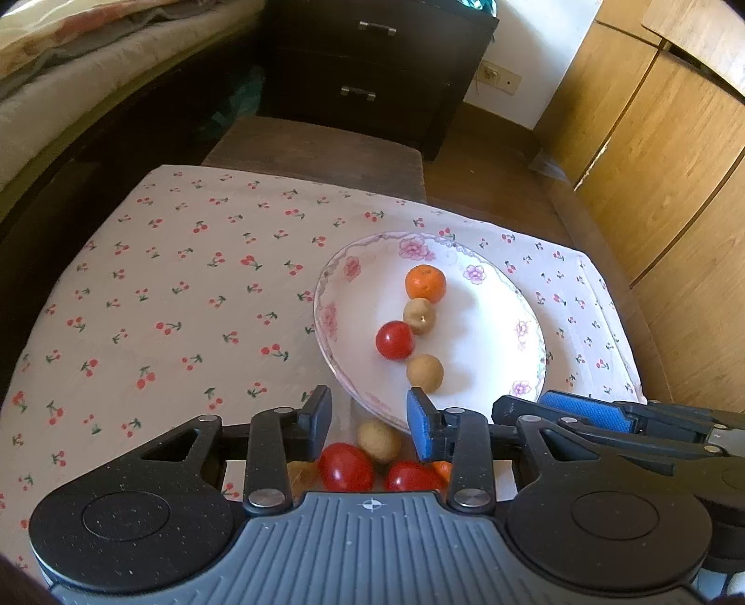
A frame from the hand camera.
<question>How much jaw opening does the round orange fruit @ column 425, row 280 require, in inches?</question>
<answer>Approximately 1.3 inches.</answer>
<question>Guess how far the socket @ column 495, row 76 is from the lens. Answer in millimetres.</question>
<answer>I'd estimate 989 millimetres.</answer>
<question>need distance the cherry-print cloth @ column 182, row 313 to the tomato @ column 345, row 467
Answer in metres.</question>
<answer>I get 0.156 metres.</answer>
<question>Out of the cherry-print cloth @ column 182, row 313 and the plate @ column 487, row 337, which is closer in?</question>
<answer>The cherry-print cloth is closer to the camera.</answer>
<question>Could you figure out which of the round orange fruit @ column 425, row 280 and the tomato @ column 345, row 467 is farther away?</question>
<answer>Probably the round orange fruit.</answer>
